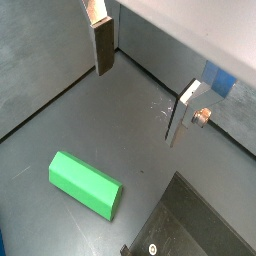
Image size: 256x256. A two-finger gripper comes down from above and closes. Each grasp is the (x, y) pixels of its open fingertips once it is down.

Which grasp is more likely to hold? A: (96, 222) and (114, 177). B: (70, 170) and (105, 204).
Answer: A

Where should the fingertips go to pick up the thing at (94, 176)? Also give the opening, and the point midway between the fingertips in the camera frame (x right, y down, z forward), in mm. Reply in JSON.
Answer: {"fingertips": [[75, 213], [96, 164]], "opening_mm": 61, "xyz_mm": [-57, 65, 233]}

